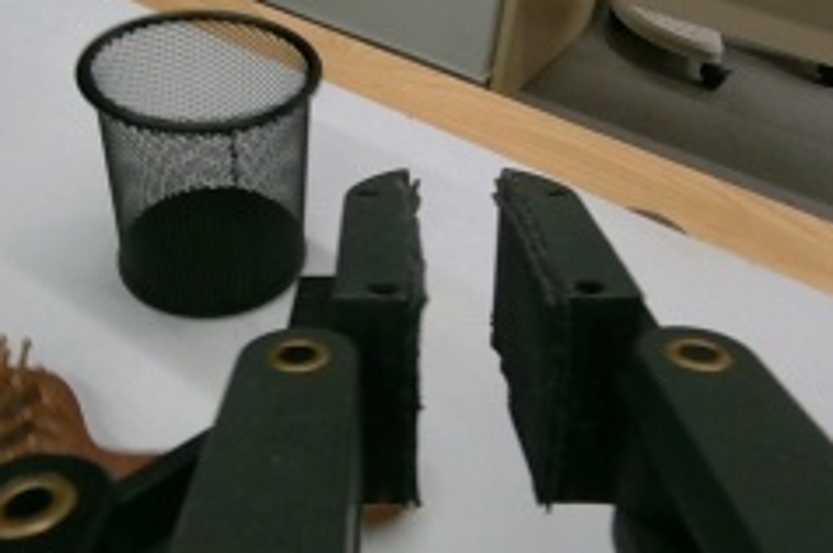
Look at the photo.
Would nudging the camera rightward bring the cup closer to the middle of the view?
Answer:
No
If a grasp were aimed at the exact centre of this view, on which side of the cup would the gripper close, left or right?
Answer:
Right
